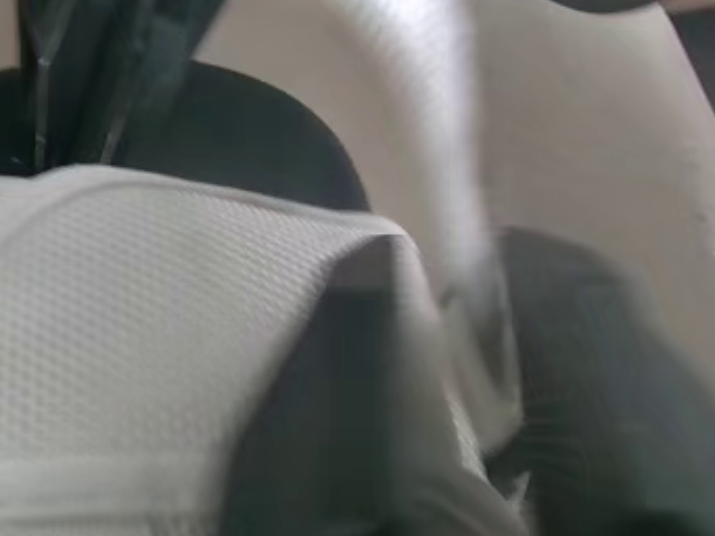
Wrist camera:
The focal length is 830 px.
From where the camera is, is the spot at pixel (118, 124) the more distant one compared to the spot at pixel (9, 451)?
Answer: Yes
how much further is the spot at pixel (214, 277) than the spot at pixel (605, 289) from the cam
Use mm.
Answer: 29
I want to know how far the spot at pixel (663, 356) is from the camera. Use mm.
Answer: 72
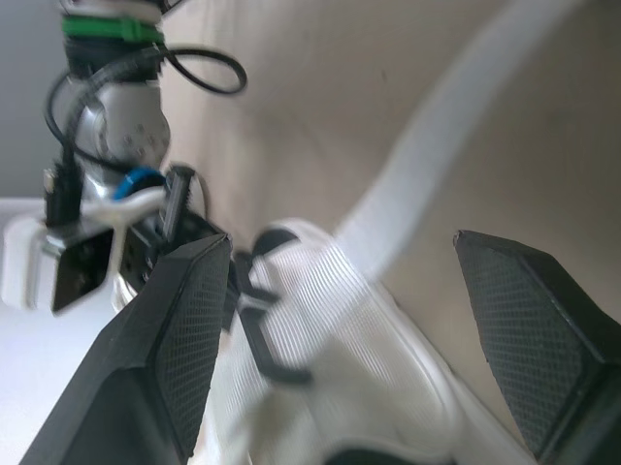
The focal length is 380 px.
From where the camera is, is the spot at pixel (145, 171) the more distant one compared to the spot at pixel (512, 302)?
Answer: Yes
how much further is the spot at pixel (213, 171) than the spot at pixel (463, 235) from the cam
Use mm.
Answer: 281
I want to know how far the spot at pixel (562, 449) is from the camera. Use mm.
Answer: 63
